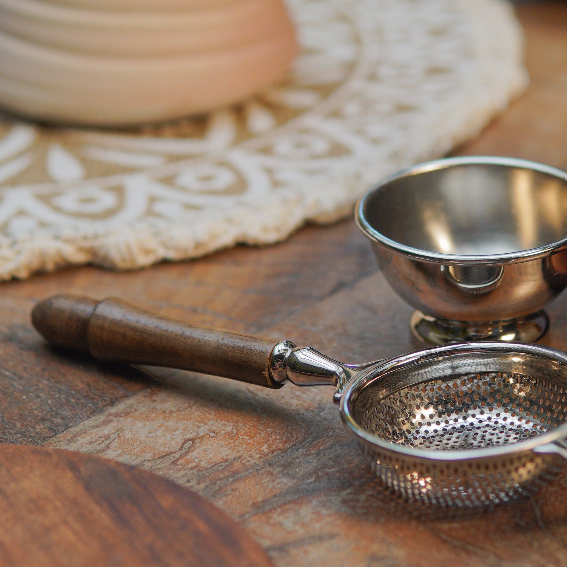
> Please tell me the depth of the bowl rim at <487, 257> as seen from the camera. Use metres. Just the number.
0.392
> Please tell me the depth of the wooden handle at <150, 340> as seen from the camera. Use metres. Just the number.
0.410
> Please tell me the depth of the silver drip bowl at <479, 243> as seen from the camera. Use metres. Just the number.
0.456
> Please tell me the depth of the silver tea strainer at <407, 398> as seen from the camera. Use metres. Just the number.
0.387
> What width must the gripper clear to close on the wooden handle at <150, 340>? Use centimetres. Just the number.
1.4
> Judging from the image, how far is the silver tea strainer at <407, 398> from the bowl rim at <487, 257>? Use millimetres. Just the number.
43
